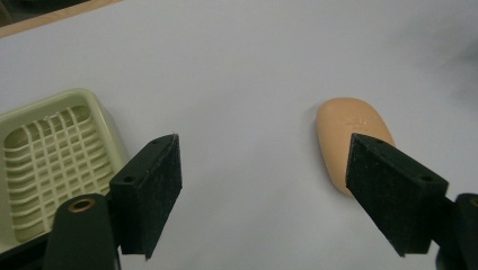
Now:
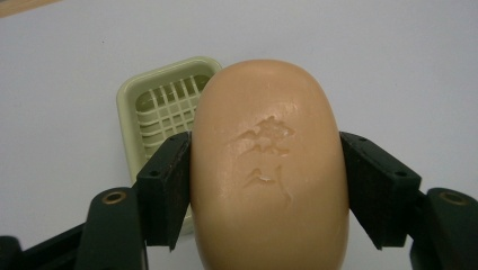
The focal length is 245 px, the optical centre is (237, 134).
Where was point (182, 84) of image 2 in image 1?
[59, 116]
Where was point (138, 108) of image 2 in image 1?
[6, 145]
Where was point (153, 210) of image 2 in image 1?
on the gripper
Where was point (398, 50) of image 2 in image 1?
[270, 65]
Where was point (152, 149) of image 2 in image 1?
[18, 183]
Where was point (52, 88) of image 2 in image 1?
out of view
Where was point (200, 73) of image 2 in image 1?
[77, 104]
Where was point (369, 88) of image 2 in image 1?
[245, 99]
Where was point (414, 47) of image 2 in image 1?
[283, 62]
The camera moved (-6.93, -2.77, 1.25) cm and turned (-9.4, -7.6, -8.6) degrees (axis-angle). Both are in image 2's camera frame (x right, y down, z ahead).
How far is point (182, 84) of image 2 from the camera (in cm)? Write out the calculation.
Same point in image 1: (59, 116)
Lens distortion: small
With the camera's turn undone = (59, 116) rotated by (9.4, 7.6, 8.6) degrees = (107, 55)
Parallax in x = 107 - 182 = -75 px
Pixels from centre = 107 - 237 = -130 px
Depth = (focal length * move right - pixels from centre * move ahead) / parallax = (245 * (-6.93) - (-130) * 1.25) / (-75) = (-1697.85 - (-162.5)) / (-75) = -1535.35 / (-75) = 20.5 cm
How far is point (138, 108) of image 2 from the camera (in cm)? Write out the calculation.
Same point in image 1: (6, 145)
Lens distortion: small
With the camera's turn undone = (6, 145) rotated by (9.4, 7.6, 8.6) degrees = (61, 76)
Parallax in x = 61 - 138 = -77 px
Pixels from centre = 61 - 237 = -176 px
Depth = (focal length * move right - pixels from centre * move ahead) / parallax = (245 * (-6.93) - (-176) * 1.25) / (-77) = (-1697.85 - (-220)) / (-77) = -1477.85 / (-77) = 19.2 cm
